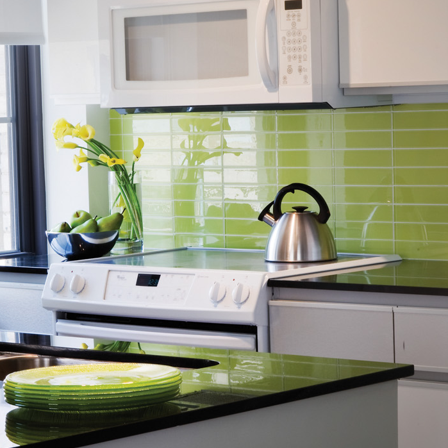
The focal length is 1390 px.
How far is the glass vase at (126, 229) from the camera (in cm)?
514.5
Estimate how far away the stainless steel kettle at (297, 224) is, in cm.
435.5
